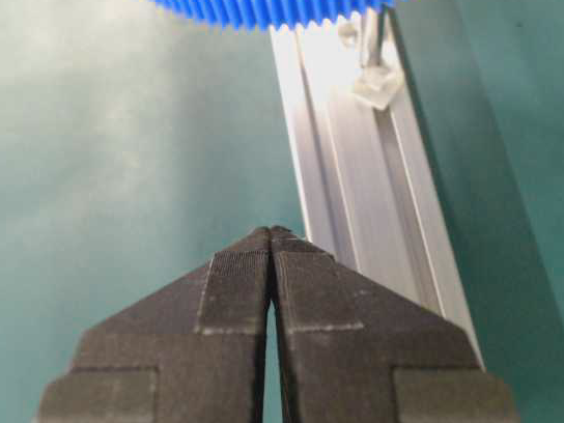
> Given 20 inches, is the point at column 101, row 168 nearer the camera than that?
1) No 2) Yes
2
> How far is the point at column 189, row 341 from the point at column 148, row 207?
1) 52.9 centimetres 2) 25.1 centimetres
2
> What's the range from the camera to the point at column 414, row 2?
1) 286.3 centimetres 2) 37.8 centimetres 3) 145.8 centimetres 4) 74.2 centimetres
2
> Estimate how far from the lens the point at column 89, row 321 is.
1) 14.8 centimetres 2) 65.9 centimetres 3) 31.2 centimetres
3
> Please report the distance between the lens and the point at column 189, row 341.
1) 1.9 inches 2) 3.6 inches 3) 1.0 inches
2
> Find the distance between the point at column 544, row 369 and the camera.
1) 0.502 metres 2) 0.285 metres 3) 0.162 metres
2
